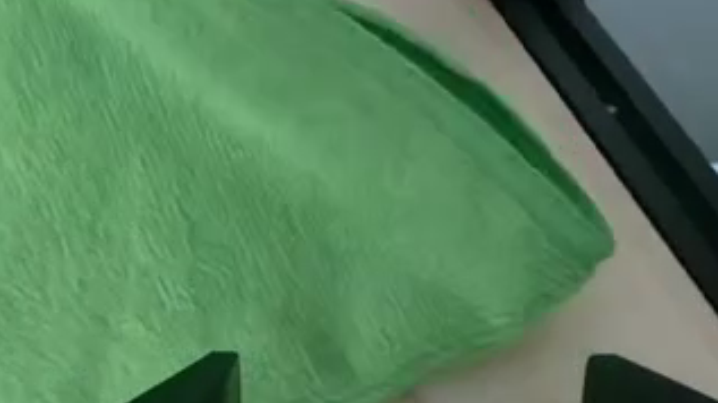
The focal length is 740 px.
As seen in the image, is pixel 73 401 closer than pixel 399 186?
Yes

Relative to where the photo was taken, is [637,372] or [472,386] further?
[472,386]

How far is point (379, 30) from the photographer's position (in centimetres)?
16.8

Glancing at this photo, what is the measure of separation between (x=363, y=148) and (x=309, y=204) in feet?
0.055

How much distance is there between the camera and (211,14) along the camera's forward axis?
0.172 m

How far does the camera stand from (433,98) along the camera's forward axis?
0.521 ft

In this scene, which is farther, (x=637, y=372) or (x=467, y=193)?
(x=467, y=193)

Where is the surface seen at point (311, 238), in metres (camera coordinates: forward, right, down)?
(0.150, -0.010, 0.008)

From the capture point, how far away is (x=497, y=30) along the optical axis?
0.175 meters

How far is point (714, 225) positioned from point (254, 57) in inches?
4.18

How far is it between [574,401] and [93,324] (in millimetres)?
94

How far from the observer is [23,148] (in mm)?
155

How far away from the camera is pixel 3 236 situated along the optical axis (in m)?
0.146

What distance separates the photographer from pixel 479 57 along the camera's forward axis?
0.563 ft

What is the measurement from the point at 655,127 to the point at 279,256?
88 millimetres

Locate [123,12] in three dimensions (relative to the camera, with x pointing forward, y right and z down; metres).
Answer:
(0.172, -0.055, -0.043)

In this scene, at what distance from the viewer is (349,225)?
0.495 feet
